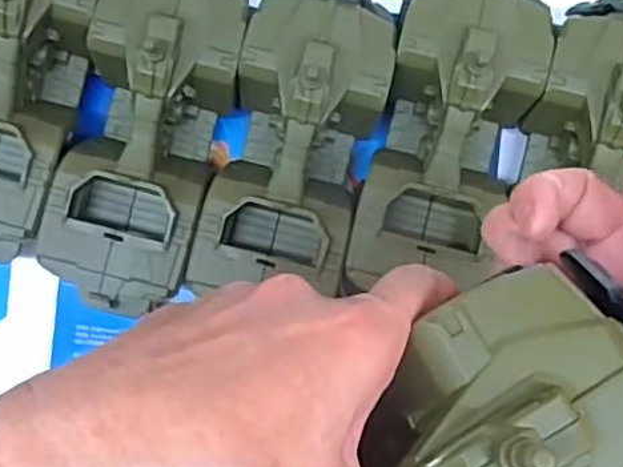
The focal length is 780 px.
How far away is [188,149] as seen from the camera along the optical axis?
1.451ft

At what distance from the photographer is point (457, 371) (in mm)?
204

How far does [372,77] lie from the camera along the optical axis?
1.323ft

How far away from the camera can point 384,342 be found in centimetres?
19.6

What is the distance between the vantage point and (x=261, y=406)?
16.7 cm

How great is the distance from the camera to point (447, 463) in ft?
0.62

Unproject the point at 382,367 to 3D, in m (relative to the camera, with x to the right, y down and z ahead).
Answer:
(0.018, 0.034, 0.195)

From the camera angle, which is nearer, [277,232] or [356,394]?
[356,394]

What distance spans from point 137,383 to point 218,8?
283 millimetres

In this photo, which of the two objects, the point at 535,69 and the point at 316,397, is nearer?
the point at 316,397

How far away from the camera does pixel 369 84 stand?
40.2 centimetres

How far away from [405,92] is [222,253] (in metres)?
0.14

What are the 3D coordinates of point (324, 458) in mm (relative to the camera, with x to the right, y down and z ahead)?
(3, 50, 173)

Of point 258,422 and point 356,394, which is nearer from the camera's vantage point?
point 258,422

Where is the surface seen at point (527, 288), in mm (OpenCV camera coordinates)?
(59, 15, 213)

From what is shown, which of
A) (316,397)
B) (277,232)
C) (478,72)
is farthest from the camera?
(277,232)

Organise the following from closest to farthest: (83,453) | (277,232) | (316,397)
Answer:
(83,453) < (316,397) < (277,232)

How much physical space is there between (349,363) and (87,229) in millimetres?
254

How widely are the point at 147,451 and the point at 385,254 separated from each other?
26.4 centimetres

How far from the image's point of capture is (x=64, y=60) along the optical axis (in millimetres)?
441

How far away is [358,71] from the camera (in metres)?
0.40

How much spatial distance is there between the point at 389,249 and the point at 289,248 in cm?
5.7

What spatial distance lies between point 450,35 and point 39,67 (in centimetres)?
22.5
